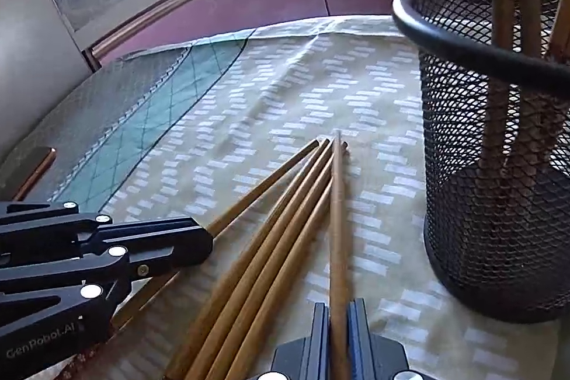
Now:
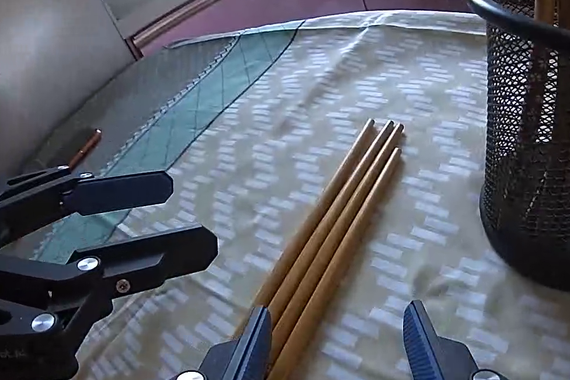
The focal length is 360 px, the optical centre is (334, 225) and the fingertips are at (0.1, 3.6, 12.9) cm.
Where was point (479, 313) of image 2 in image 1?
[420, 350]
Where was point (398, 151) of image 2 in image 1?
[340, 171]
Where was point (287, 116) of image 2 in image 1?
[230, 134]
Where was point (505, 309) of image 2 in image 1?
[448, 345]
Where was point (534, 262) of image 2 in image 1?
[480, 294]
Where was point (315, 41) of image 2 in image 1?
[264, 51]
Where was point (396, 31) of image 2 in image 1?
[346, 38]
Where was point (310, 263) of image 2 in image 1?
[246, 296]
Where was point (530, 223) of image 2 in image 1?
[474, 253]
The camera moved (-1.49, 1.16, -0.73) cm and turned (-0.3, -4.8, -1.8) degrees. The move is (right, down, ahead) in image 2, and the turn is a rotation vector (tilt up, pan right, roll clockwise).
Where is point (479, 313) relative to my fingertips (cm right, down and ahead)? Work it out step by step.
In image 1: (420, 350)
Lens distortion: noticeable, but triangulation still works here
Corrected for the turn = (420, 350) rotated by (0.3, 4.8, 1.8) degrees = (448, 354)
Parallax in y = 354 - 313 = 41 px
Pixels from centre = 354 - 225 = 129 px
Depth = (focal length * move down - pixels from centre * move ahead) / parallax = (360 * 1.16 - 129 * (-0.73)) / 41 = (417.6 - (-94.17)) / 41 = 511.77 / 41 = 12.5 cm
Right of the camera: about 5.5 cm
Down from the camera: about 3.3 cm
Offset = (right, down, depth) - fingertips = (5.5, 3.3, 12.5) - (0.1, 3.6, 12.9) = (5.4, -0.3, -0.4) cm
Would closing now pinch that exact spot? no
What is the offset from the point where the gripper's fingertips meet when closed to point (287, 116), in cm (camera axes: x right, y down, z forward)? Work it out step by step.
In image 1: (230, 134)
Lens distortion: too large to triangulate
Estimated depth: about 23.5 cm
Right of the camera: about -3.2 cm
Down from the camera: about -7.4 cm
Offset = (right, down, depth) - fingertips = (-3.2, -7.4, 23.5) - (0.1, 3.6, 12.9) = (-3.3, -11.0, 10.6) cm
Would closing now pinch that exact spot? no
